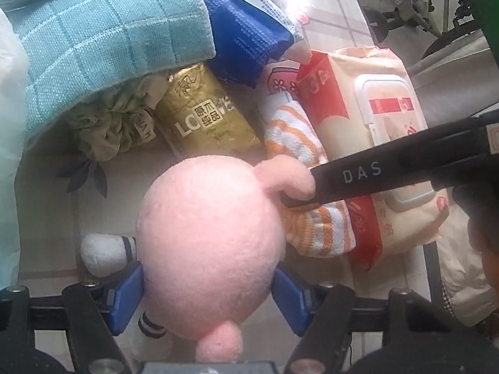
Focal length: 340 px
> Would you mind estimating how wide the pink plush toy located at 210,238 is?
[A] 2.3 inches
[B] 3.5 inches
[A]
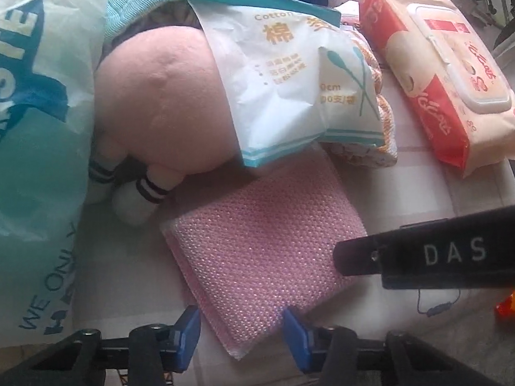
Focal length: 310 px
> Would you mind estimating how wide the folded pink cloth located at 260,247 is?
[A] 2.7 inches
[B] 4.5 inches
[B]
